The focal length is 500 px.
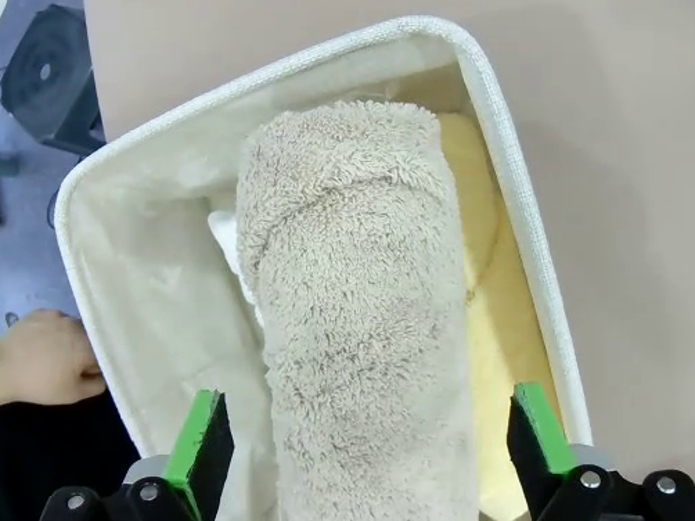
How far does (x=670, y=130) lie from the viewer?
275 mm

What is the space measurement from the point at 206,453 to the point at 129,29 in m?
0.35

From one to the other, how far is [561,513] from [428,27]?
173mm

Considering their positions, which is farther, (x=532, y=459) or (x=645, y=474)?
(x=645, y=474)

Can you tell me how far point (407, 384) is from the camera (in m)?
0.17

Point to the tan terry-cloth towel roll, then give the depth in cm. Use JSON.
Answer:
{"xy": [357, 337], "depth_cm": 17.6}

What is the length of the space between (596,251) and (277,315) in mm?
215

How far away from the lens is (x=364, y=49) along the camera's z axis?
0.20m

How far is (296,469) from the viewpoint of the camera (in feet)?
0.59

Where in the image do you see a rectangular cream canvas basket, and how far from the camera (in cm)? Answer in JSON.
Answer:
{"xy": [530, 254], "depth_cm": 18.6}

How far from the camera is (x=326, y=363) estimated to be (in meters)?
0.18

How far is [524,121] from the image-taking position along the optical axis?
295 millimetres

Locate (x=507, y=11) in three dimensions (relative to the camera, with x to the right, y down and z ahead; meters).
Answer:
(0.102, -0.161, 0.288)

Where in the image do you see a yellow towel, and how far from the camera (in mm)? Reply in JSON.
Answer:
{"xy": [489, 268], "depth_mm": 243}

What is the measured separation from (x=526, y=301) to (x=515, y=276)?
0.01 meters

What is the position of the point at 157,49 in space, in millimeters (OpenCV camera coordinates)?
(-144, -158, 337)

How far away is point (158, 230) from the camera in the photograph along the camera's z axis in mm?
309

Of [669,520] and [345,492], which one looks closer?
[669,520]

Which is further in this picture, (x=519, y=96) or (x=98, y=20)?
(x=98, y=20)

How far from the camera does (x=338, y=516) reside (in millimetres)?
172
